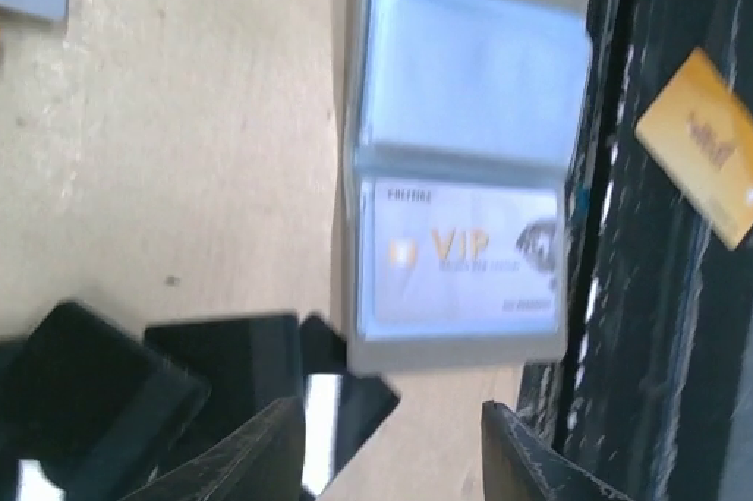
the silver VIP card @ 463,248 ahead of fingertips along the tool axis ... 11.5 cm
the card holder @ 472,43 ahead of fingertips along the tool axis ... 15.8 cm
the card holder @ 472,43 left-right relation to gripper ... right
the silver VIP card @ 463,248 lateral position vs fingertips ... 2.5 cm right
